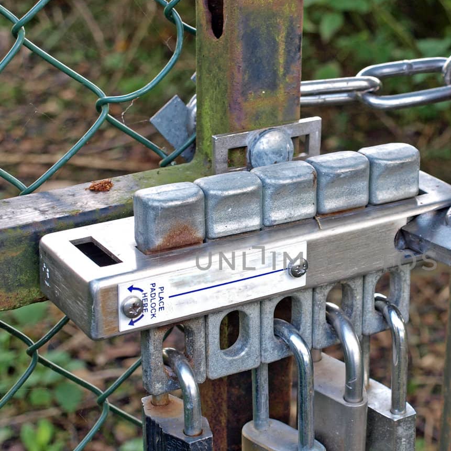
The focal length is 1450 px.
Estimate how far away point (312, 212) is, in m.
0.823
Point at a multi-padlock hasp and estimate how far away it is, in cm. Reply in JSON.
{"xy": [221, 263], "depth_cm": 79.2}
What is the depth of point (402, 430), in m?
0.884
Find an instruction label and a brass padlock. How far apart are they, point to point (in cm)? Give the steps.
Instruction label: pixel (212, 284), depth ≈ 79.0 cm
Brass padlock: pixel (286, 449), depth ≈ 86.6 cm
Offset in the image plane ≈ 10.7 cm
Depth offset = 86.6 − 79.0 = 7.6 cm
Total distance = √(offset in the image plane² + depth offset²) = √(10.7² + 7.6²) = 13.1 cm
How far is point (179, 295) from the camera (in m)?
0.781
